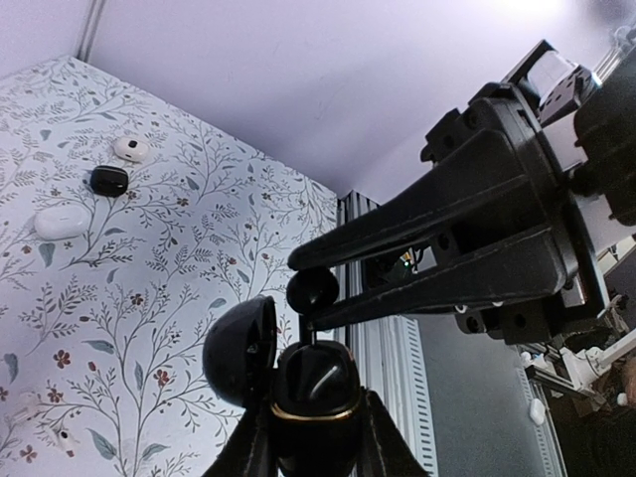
- d(the spot at (x=487, y=437), the black charging case at pixel (x=315, y=398)) (mm): 543
- shallower of the spot at (x=60, y=430) and the black charging case at pixel (x=315, y=398): black charging case at pixel (x=315, y=398)
- camera range to the spot at (x=576, y=324) (mm): 96
- camera depth of the spot at (x=98, y=271) (mm): 310
- the spot at (x=487, y=437) z-depth (mm): 433
- the spot at (x=544, y=383) camera depth (mm): 650
- lens-to-spot at (x=30, y=269) distance (mm): 259
- est. distance the spot at (x=544, y=383) to the spot at (x=30, y=269) (mm): 996
